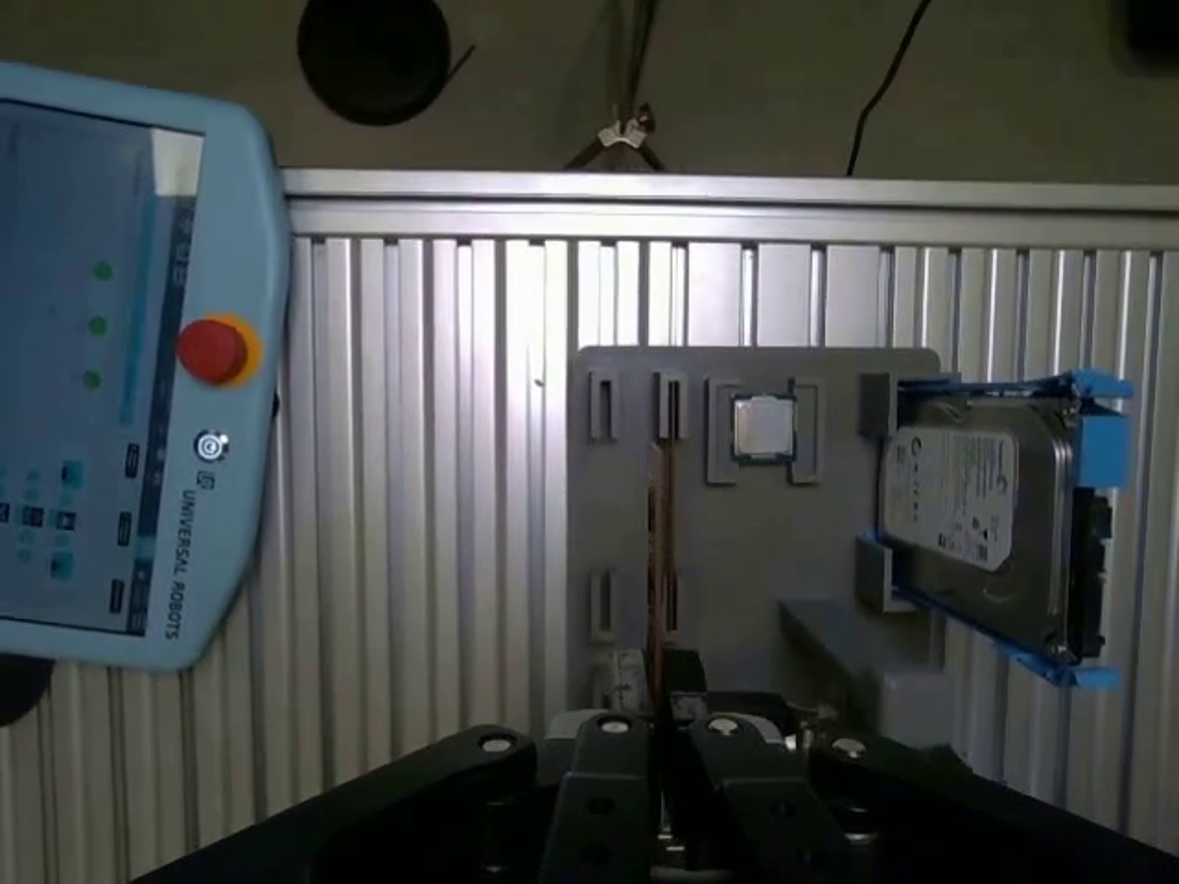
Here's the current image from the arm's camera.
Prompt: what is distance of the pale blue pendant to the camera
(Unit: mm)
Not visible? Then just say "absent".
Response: 367 mm

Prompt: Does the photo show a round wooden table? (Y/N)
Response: N

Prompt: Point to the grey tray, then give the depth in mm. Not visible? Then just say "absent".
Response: (774, 555), 412 mm

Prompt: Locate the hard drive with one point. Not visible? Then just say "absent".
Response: (977, 518)

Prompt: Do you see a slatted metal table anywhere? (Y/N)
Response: Y

